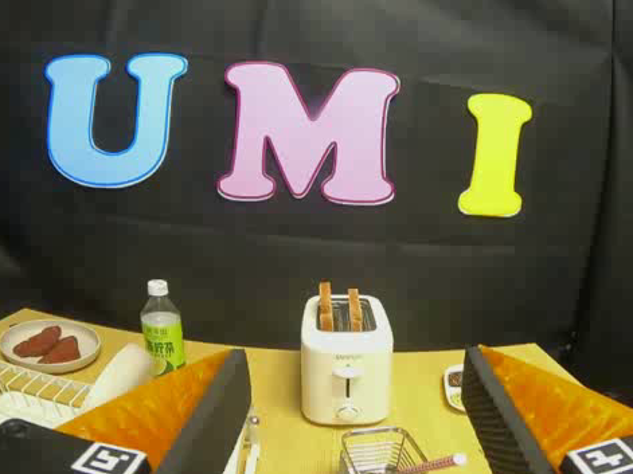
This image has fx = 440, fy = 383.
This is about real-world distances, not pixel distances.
- point (284, 140) to point (18, 312) straight line: 77 centimetres
- closest to lens, point (606, 263) or the toaster located at (346, 372): The toaster located at (346, 372)
- point (507, 134) z-depth: 87 centimetres
